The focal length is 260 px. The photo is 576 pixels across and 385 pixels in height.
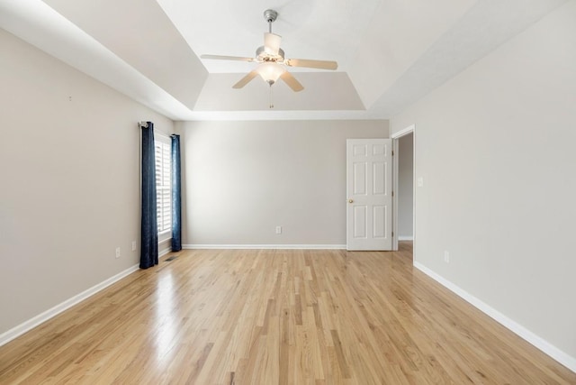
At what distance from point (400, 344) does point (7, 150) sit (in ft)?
11.9

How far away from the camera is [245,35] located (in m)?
3.21

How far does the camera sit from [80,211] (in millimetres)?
2930

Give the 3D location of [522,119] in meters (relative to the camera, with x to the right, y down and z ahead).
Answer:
(2.00, -0.62, 2.23)

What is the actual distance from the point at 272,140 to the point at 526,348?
445 cm

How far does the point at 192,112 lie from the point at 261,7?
2395mm

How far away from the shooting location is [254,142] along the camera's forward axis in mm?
5191

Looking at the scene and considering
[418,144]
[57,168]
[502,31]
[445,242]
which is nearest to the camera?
[502,31]

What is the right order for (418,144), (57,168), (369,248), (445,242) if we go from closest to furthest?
(57,168) < (445,242) < (418,144) < (369,248)

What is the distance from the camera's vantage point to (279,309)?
105 inches

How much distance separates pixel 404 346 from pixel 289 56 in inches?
143

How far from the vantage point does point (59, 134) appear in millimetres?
2666

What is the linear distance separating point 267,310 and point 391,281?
177cm

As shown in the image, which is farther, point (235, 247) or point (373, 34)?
point (235, 247)

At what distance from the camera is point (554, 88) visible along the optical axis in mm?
1957

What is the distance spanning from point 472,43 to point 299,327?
119 inches

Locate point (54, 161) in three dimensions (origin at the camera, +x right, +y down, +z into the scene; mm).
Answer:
(-2330, -305, 2602)

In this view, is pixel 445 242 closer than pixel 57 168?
No

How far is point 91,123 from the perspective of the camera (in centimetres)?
307

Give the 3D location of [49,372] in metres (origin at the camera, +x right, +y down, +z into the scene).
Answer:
(-1.64, 1.24, 1.79)

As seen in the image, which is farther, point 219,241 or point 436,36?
point 219,241

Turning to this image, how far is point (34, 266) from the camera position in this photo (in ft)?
7.89

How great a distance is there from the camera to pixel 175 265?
4.21 metres
